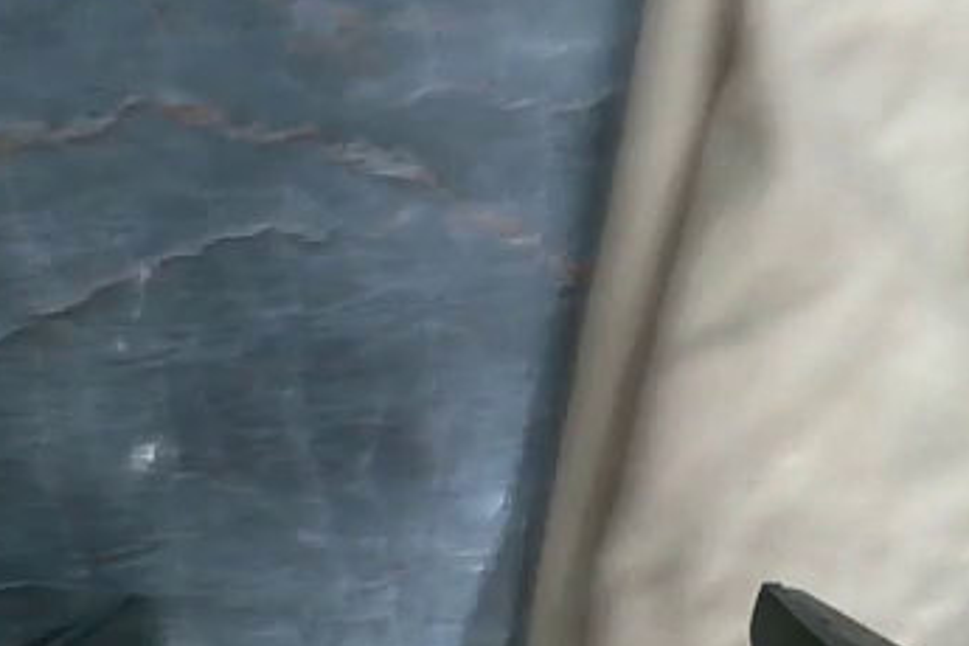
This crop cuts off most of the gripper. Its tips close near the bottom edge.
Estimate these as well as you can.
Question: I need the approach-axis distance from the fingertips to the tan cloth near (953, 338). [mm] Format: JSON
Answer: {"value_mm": 69}

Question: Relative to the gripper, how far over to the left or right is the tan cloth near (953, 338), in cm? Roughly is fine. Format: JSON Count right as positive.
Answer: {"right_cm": 10}

